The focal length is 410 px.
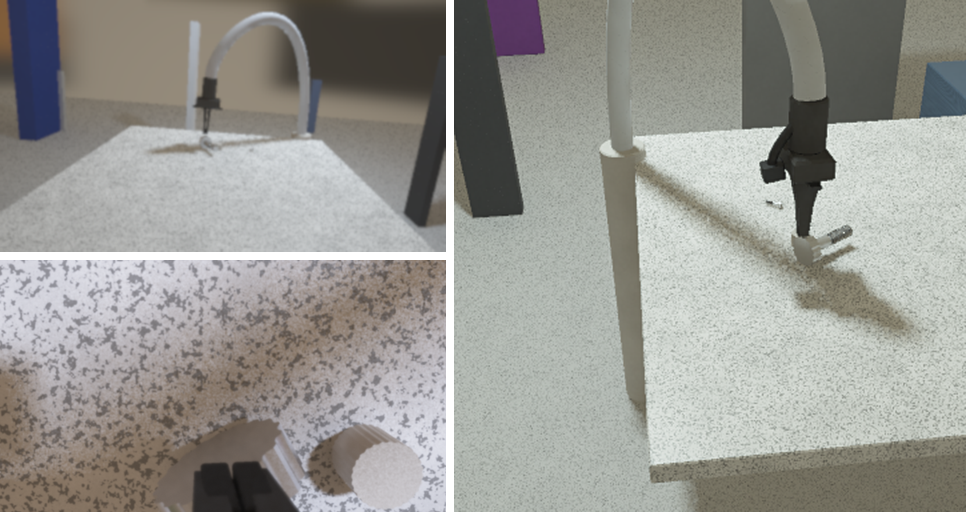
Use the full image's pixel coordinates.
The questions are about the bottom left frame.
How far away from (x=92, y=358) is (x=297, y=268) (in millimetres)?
82

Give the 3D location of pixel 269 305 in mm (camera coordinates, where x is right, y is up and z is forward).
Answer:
(17, 30, 151)

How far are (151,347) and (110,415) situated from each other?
0.100 ft

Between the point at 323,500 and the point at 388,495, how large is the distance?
1.14 inches

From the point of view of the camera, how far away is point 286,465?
0.12 meters

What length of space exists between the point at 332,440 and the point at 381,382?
0.03 meters

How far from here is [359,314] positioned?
0.15 metres

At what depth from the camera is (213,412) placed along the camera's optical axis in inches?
6.21

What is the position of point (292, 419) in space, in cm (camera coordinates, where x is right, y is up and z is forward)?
(2.6, -1.3, 16.0)

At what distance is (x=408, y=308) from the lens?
0.15 m

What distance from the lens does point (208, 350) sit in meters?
0.15

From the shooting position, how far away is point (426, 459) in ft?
0.55

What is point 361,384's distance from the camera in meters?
0.16

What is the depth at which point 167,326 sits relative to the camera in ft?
0.49

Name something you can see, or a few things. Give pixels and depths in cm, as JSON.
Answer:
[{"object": "cap", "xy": [376, 466], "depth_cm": 14.2}]
